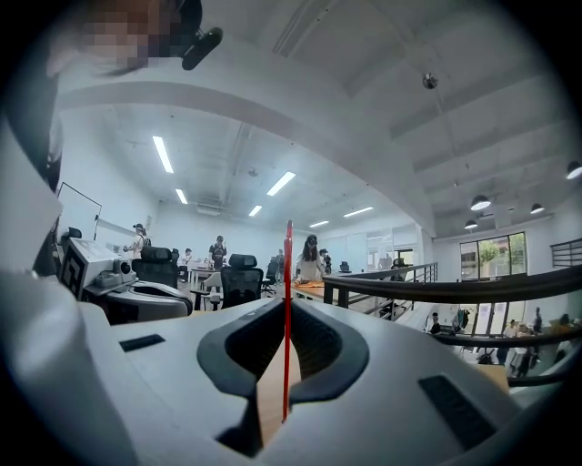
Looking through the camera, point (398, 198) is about 7 ft away.
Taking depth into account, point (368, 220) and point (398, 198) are 11 ft apart.
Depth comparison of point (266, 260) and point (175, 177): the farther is point (266, 260).
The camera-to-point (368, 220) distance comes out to 17 ft.
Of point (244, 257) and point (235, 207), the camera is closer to point (244, 257).
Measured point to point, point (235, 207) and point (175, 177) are 9 ft apart.
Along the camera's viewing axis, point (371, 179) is 5 ft out.
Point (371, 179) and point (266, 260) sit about 17 ft from each other.
